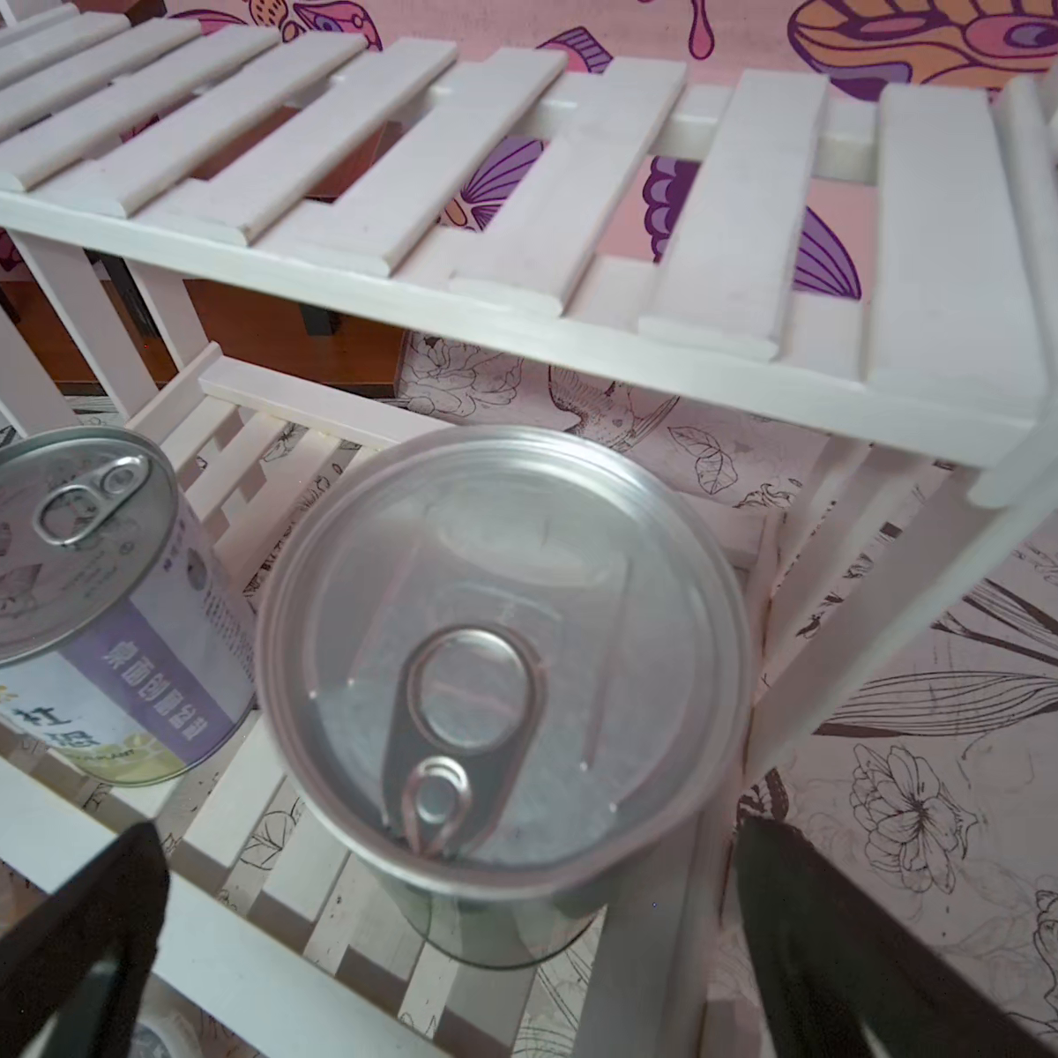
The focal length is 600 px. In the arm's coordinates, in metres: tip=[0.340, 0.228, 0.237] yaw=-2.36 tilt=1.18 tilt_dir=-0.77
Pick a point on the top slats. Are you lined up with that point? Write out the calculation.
Top slats: pixel (447, 183)
Spot straight below the gripper: (457, 858)
Offset right in the image ≈ 0.000 m
Offset up in the image ≈ 0.100 m
Image right, in the arm's axes = (cos(yaw), sin(yaw)) = (cos(-2.36), sin(-2.36)) = (-0.710, -0.704)
Image up, in the arm's axes = (-sin(yaw), cos(yaw)) = (0.704, -0.710)
Move = offset right × image right + offset up × image up = 0.000 × (-0.710, -0.704) + 0.100 × (0.704, -0.710) = (0.070, -0.071) m
New position = tip + move = (0.340, 0.228) + (0.070, -0.071) = (0.410, 0.157) m
Length of the move = √(0.070² + (-0.071)²) = 0.100 m
Lined up (within 0.02 m)? 0.100 ≥ 0.02, so no
